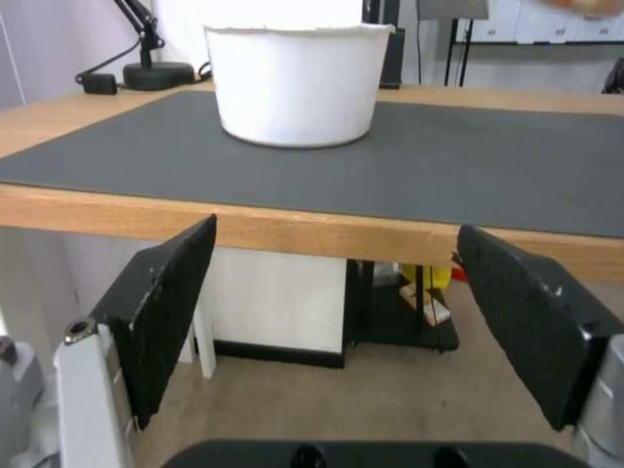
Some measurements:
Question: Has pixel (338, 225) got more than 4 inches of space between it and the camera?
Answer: Yes

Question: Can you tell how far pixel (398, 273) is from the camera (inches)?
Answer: Around 58 inches

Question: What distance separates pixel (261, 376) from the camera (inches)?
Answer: Around 45 inches

